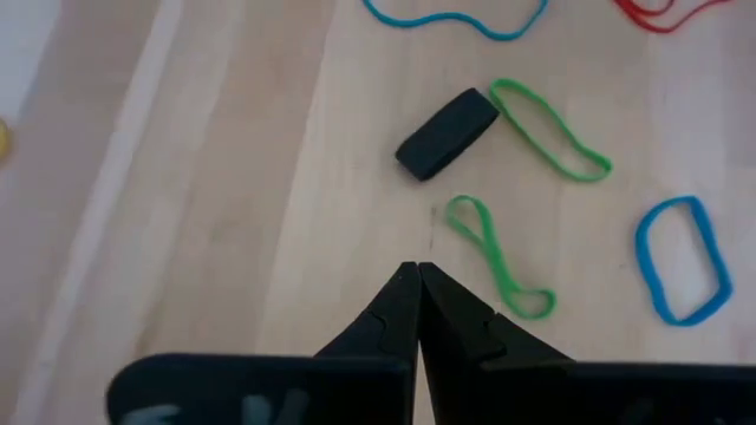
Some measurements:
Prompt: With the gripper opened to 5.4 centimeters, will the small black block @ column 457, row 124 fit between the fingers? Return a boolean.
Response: True

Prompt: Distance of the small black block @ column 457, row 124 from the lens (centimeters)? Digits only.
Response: 19.1

